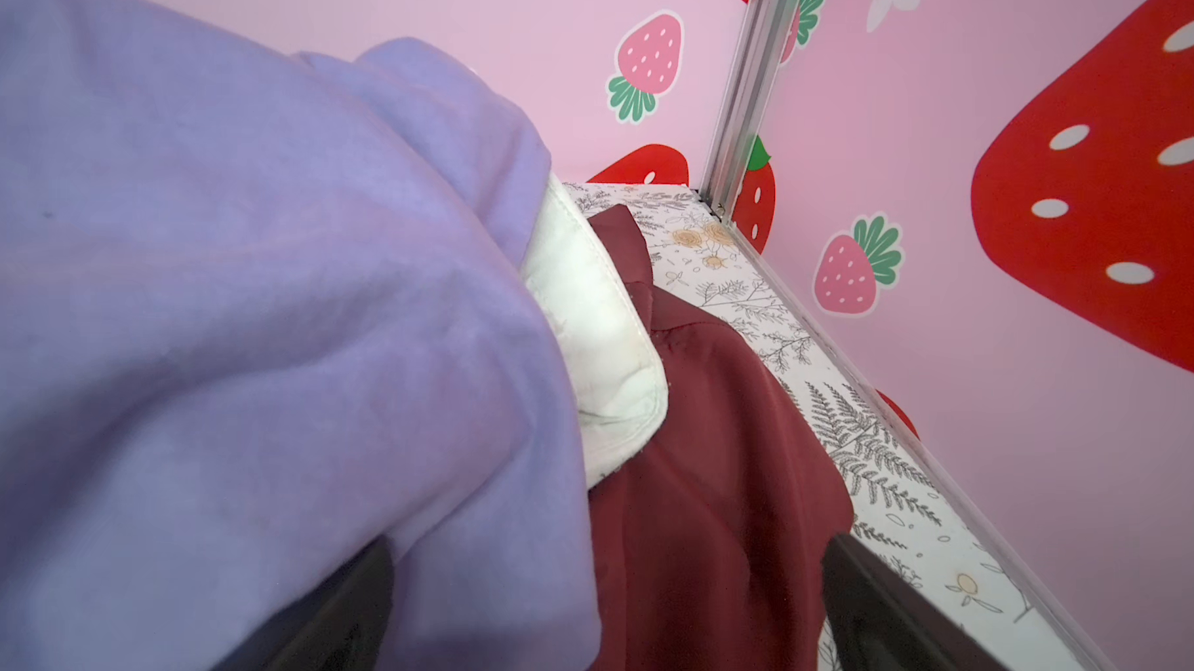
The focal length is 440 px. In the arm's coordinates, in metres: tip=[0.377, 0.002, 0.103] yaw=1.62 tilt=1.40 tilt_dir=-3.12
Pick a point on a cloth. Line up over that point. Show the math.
Cloth: pixel (263, 303)
Going straight down, the gripper lands at: (586, 630)
Offset right in the image ≈ -0.064 m
Offset up in the image ≈ 0.017 m
Image right, in the arm's axes = (cos(yaw), sin(yaw)) = (cos(1.62), sin(1.62)) = (-0.049, 0.999)
Image up, in the arm's axes = (-sin(yaw), cos(yaw)) = (-0.999, -0.049)
Move = offset right × image right + offset up × image up = -0.064 × (-0.049, 0.999) + 0.017 × (-0.999, -0.049) = (-0.014, -0.065) m
New position = tip + move = (0.377, 0.002) + (-0.014, -0.065) = (0.363, -0.063) m
Length of the move = √((-0.014)² + (-0.065)²) = 0.066 m
Already lined up (within 0.02 m)? 0.066 ≥ 0.02, so no
